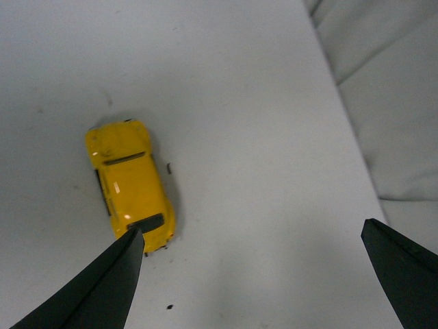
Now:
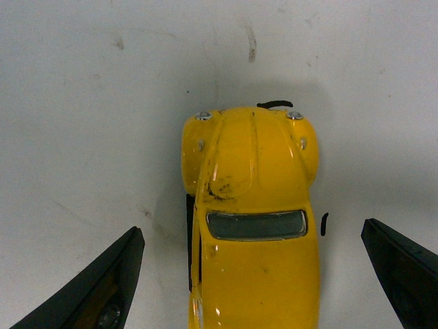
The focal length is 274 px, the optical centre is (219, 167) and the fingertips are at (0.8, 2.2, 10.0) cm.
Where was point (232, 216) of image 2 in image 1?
[114, 160]
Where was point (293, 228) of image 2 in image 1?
[140, 156]
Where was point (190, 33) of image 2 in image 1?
[77, 100]
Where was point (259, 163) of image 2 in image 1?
[120, 138]
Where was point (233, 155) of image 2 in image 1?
[109, 139]
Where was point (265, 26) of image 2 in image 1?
[112, 90]
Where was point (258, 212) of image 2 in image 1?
[124, 156]
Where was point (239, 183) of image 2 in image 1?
[114, 148]
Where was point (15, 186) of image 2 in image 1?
out of view
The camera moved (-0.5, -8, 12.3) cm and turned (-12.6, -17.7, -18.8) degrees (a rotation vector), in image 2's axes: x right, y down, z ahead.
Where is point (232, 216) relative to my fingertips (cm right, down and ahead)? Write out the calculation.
In image 1: (114, 160)
Lens distortion: small
Without the rotation = (114, 160) rotated by (12.6, 17.7, 18.8) degrees = (217, 82)
Disparity in y = 82 - 216 = -134 px
Pixels from centre = 82 - 167 = -85 px
Depth = (focal length * move down - pixels from centre * move ahead) / disparity = (274 * (-8) - (-85) * 12.3) / (-134) = (-2192 - (-1045.5)) / (-134) = -1146.5 / (-134) = 8.6 cm
Right of the camera = (x - centre x) * depth / focal length = (232 - 219) * 8.6 / 274 = 0.4 cm
Down from the camera = (y - centre y) * depth / focal length = (216 - 167) * 8.6 / 274 = 1.5 cm
From the fingertips = (right, down, depth) - fingertips = (0.4, 1.5, 8.6) - (0.8, 2.2, 10.0) = (-0.4, -0.7, -1.4) cm
Would the fingertips close on that exact spot? maybe
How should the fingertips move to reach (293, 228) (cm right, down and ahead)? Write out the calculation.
In image 1: (140, 156)
Lens distortion: small
Without the rotation = (140, 156) rotated by (12.6, 17.7, 18.8) degrees = (242, 85)
Disparity in y = 85 - 228 = -143 px
Pixels from centre = 85 - 167 = -82 px
Depth = (focal length * move down - pixels from centre * move ahead) / disparity = (274 * (-8) - (-82) * 12.3) / (-143) = (-2192 - (-1008.6)) / (-143) = -1183.4 / (-143) = 8.3 cm
Right of the camera = (x - centre x) * depth / focal length = (293 - 219) * 8.3 / 274 = 2.2 cm
Down from the camera = (y - centre y) * depth / focal length = (228 - 167) * 8.3 / 274 = 1.8 cm
From the fingertips = (right, down, depth) - fingertips = (2.2, 1.8, 8.3) - (0.8, 2.2, 10.0) = (1.4, -0.4, -1.7) cm
Would the fingertips close on that exact spot? maybe
